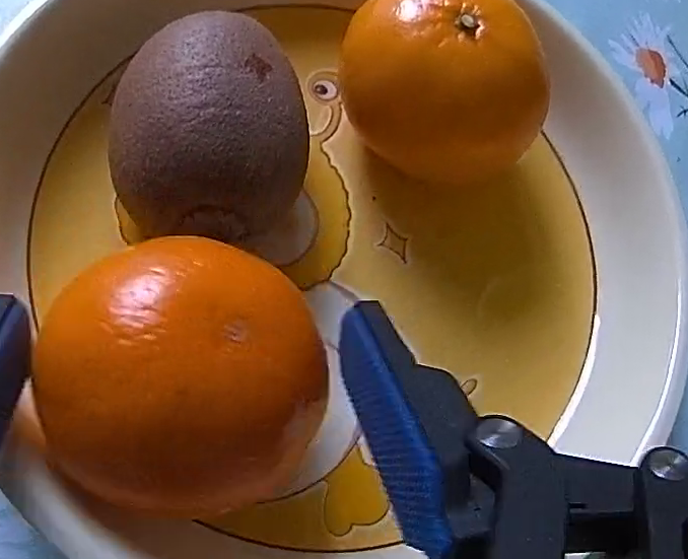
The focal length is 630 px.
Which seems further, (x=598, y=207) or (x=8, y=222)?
(x=598, y=207)

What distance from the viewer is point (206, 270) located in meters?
0.110

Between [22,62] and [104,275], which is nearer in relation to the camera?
[104,275]

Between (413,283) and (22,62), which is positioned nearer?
(22,62)

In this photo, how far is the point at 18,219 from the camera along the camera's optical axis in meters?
0.139

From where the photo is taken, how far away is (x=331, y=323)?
0.161 meters

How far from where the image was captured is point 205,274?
0.109 metres

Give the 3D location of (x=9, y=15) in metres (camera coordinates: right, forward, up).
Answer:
(-0.111, 0.175, 0.087)

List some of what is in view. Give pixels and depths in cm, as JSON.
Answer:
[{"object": "plate", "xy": [639, 239], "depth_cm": 17.4}]

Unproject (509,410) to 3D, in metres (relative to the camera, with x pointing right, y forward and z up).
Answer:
(0.046, 0.165, -0.036)

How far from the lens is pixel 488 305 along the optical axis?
17.4 cm

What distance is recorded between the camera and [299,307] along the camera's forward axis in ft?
0.389

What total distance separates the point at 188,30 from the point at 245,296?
0.241 feet

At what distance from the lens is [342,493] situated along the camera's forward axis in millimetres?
147

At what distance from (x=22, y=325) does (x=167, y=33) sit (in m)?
0.082

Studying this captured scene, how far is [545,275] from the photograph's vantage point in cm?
18.1

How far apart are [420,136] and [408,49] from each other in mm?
21

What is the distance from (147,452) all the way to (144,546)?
0.029 meters
